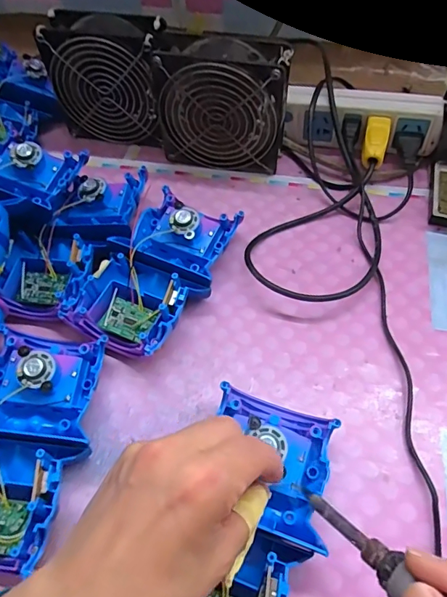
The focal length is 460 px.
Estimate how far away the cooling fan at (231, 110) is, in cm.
45.3
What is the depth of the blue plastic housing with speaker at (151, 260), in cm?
39.4
